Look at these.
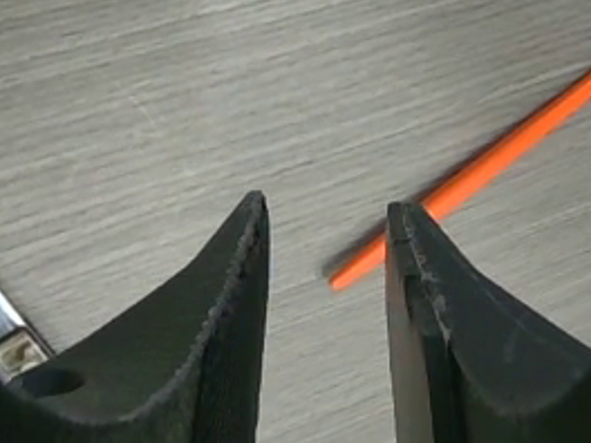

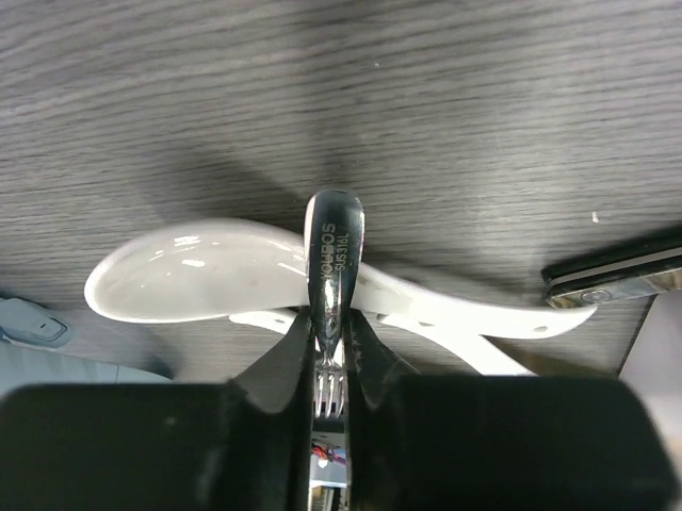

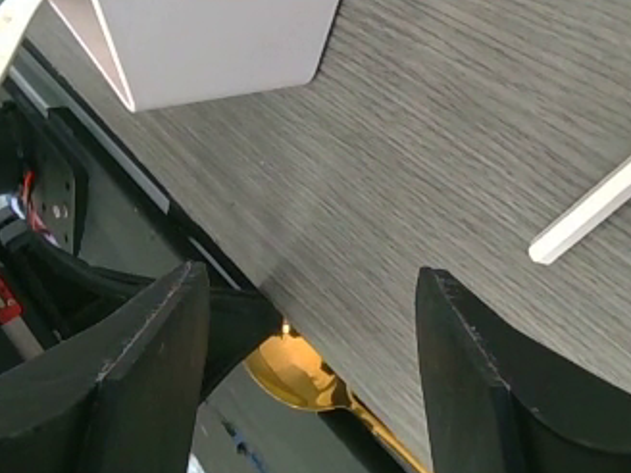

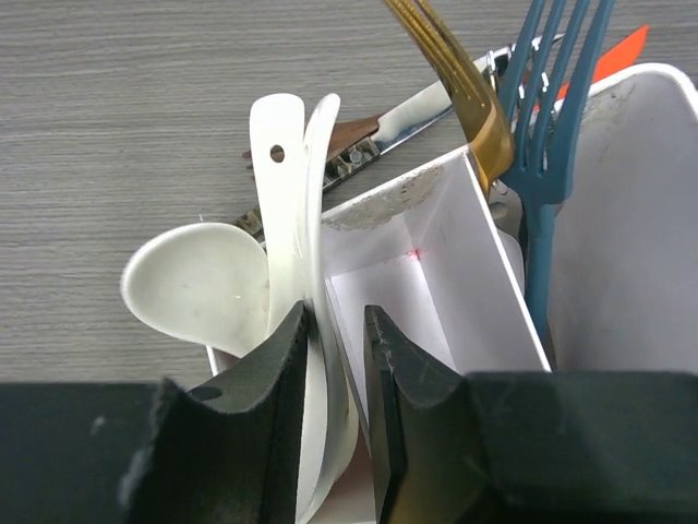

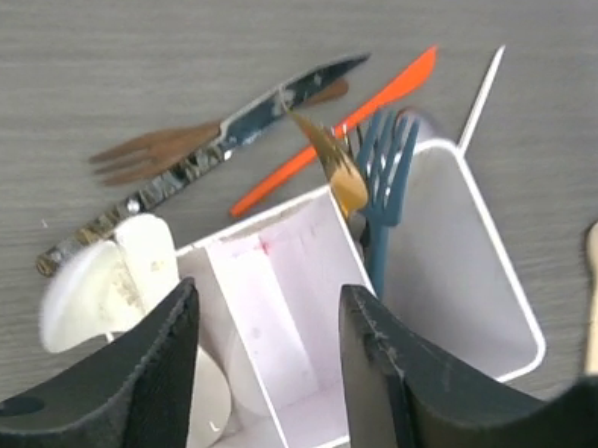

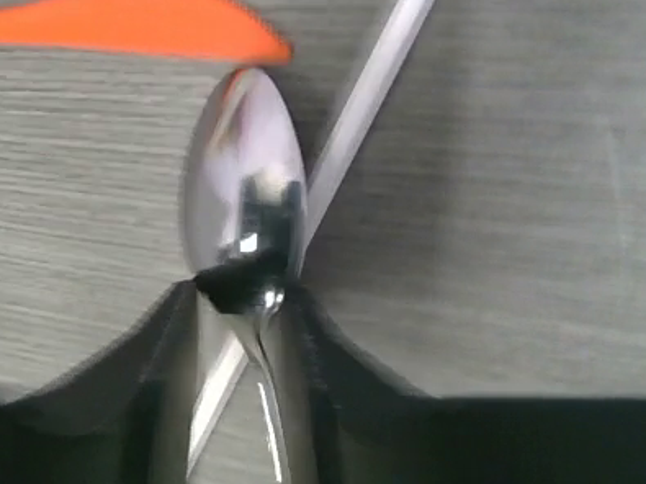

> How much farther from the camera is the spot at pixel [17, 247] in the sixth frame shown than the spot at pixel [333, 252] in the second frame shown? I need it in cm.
6.3 cm.
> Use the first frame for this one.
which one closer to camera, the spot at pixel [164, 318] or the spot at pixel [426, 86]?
The spot at pixel [164, 318].
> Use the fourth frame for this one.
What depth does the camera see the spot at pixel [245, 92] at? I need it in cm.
24.0 cm.
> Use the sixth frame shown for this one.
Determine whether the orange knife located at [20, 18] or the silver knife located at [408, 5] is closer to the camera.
The silver knife.
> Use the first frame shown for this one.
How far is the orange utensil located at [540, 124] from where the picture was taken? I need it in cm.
29.0 cm.
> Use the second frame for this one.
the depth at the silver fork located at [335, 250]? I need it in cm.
10.2 cm.
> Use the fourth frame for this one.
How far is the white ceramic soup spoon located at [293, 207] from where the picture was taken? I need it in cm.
14.4 cm.
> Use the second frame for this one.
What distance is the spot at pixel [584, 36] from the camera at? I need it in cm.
6.0 cm.
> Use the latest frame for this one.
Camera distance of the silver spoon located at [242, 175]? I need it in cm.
12.1 cm.
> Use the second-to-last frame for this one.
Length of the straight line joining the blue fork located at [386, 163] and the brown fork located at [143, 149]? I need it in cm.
16.7 cm.
